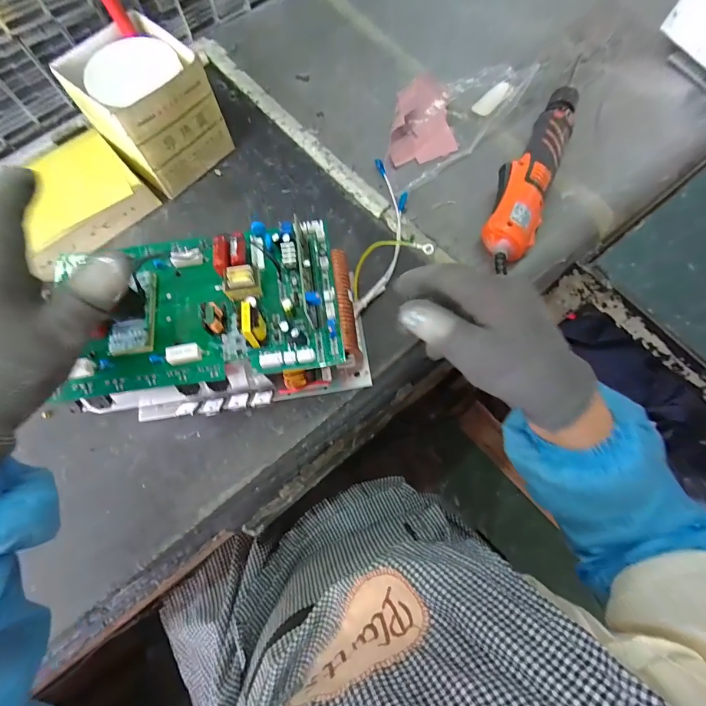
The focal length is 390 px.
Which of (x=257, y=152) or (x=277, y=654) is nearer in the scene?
(x=277, y=654)

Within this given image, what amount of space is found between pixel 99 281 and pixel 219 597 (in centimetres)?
38.1

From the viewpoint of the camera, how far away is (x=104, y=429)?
37.1 cm

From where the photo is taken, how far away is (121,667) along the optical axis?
2.667 ft

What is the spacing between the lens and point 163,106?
38.8 centimetres

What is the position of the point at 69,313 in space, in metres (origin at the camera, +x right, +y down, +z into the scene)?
(-0.153, -0.021, 0.209)

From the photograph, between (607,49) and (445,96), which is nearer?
(445,96)

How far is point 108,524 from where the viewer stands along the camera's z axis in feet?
1.127

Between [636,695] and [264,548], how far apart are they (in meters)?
0.373

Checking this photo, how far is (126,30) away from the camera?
0.404 metres

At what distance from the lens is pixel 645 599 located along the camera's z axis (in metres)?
0.246

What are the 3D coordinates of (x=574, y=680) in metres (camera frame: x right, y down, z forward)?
(0.114, 0.168, 0.198)

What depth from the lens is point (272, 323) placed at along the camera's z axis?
0.967 ft

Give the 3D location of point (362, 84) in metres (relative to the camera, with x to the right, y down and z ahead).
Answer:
(0.012, -0.364, 0.523)

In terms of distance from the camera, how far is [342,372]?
0.378 metres

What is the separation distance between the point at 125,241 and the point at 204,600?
0.421m

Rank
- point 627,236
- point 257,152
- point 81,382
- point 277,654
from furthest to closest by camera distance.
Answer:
point 257,152 → point 627,236 → point 277,654 → point 81,382

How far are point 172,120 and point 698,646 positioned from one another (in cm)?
57.8

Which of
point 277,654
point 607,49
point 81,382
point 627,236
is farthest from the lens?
point 607,49

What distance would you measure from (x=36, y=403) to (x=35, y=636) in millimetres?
135

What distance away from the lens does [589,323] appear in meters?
0.681

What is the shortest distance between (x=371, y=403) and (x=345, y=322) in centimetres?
8.5
